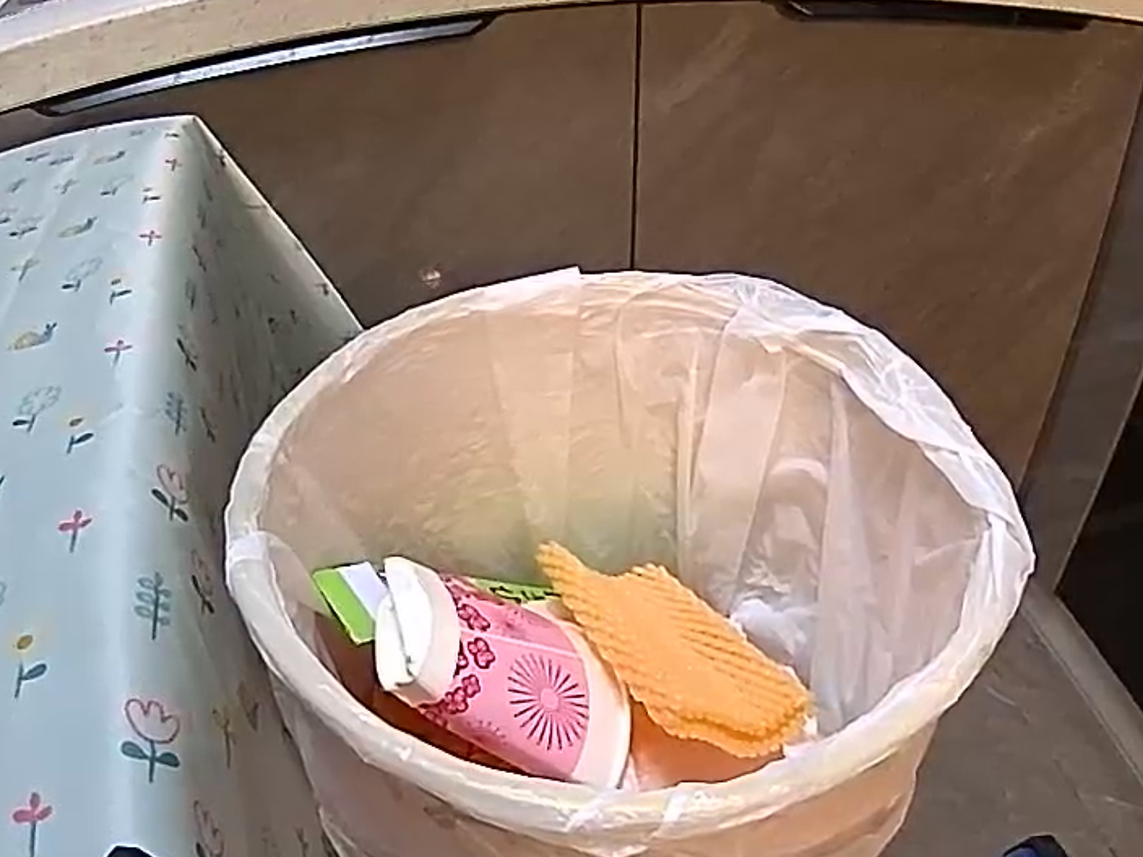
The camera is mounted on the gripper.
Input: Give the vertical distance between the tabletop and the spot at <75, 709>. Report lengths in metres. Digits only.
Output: 0.000
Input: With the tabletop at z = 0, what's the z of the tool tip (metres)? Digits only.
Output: 0.069
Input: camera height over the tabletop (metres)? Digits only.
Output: 0.188
